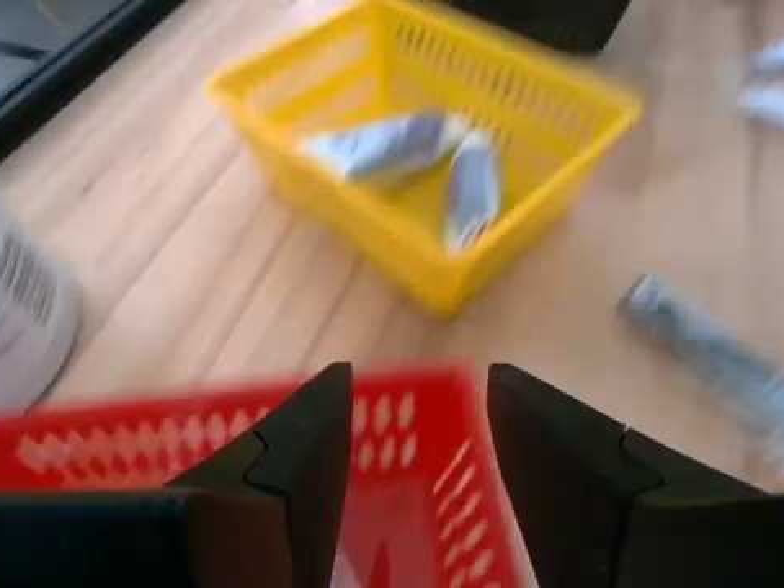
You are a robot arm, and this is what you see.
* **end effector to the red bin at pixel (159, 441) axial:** 3.4 cm
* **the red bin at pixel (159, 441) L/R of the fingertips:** left
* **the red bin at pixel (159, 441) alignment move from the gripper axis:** left: 7.3 cm / down: 3.6 cm
